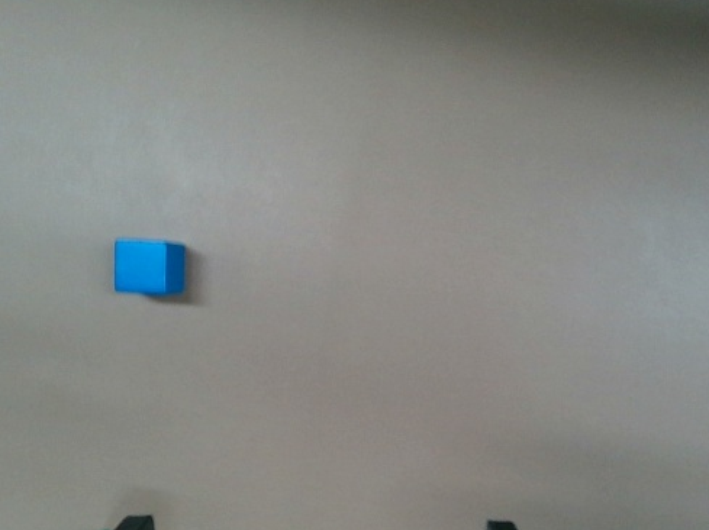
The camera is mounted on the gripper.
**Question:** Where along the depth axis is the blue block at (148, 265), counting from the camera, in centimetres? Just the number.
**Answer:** 52.6

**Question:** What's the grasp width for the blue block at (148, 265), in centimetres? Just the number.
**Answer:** 6.3

